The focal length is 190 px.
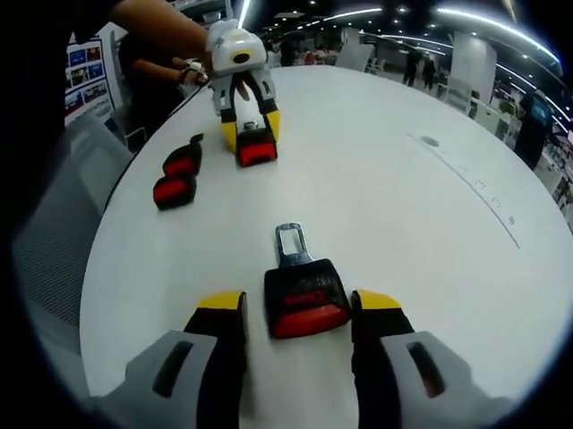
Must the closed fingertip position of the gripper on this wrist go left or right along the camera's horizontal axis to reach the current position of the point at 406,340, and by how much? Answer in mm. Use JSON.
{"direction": "right", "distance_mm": 39}

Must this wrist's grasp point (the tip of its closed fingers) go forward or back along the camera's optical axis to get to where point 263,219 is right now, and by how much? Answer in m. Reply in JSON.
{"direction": "forward", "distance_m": 0.061}

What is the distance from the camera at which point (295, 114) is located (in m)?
0.385

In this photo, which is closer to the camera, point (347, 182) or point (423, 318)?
point (423, 318)

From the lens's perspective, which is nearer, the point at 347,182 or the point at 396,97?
the point at 347,182

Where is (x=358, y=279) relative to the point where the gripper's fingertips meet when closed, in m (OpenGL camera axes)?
(0.050, 0.008, -0.013)

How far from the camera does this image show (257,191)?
215 millimetres

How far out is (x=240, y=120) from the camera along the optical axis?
381 mm

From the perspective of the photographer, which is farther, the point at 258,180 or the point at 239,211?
the point at 258,180

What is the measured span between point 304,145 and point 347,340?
0.266 m

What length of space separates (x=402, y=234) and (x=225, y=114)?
27.4 cm

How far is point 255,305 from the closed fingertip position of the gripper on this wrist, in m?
0.032

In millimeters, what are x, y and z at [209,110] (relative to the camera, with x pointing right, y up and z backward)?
(-256, 319, -494)

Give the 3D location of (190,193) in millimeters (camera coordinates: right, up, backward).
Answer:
(-117, 21, -196)

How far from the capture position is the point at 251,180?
0.753ft

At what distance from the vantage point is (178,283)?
139 millimetres

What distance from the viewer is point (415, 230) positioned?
0.166 m

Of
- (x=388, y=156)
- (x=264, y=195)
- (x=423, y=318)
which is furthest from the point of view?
(x=388, y=156)

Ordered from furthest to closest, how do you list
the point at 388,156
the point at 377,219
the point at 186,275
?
1. the point at 388,156
2. the point at 377,219
3. the point at 186,275

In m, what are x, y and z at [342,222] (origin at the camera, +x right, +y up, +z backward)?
(0.050, -0.010, -0.179)

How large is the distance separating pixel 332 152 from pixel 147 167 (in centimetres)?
35.0

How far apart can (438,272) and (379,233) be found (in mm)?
74

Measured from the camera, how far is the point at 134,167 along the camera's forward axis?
0.302 m

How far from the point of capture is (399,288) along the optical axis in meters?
0.128

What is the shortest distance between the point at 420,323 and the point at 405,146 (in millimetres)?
301

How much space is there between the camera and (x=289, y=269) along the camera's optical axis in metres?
0.120

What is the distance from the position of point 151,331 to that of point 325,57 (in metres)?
5.332
